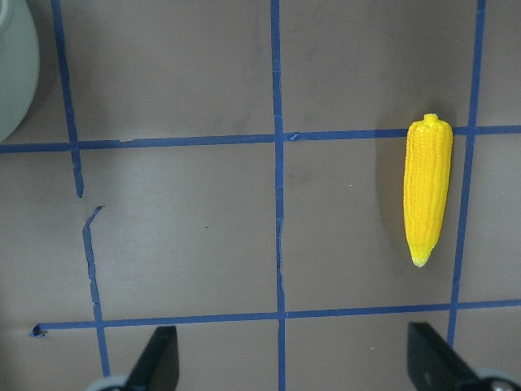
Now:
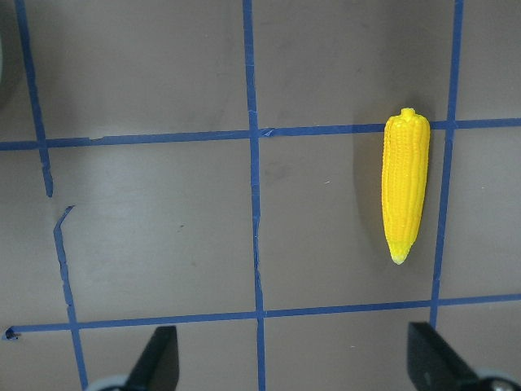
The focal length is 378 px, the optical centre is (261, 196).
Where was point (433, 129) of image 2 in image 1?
[455, 134]
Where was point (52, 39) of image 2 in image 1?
[87, 45]
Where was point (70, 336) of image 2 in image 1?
[95, 334]
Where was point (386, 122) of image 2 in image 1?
[408, 127]
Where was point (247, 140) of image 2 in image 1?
[273, 144]
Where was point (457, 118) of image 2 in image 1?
[477, 124]
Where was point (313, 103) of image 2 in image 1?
[337, 108]
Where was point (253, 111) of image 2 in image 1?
[279, 115]
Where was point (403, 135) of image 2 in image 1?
[426, 140]
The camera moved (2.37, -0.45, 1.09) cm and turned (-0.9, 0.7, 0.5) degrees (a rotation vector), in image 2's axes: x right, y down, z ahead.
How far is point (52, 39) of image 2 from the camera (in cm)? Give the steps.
In image 1: (87, 45)
Lens distortion: small
Corrected for the turn = (87, 45) rotated by (0.9, -0.7, -0.5) degrees = (79, 39)
Disparity in x = 79 - 52 = 27 px
Pixels from centre = 79 - 261 = -182 px
Depth = (focal length · move right - pixels from centre · move ahead) / disparity = (378 · 2.37 - (-182) · 1.09) / 27 = (895.86 - (-198.38)) / 27 = 1094.24 / 27 = 40.5 cm
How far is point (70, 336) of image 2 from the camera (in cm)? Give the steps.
In image 1: (95, 334)
Lens distortion: small
Corrected for the turn = (95, 334) rotated by (0.9, -0.7, -0.5) degrees = (92, 329)
Disparity in x = 92 - 70 = 22 px
Pixels from centre = 92 - 261 = -169 px
Depth = (focal length · move right - pixels from centre · move ahead) / disparity = (378 · 2.37 - (-169) · 1.09) / 22 = (895.86 - (-184.21)) / 22 = 1080.07 / 22 = 49.1 cm
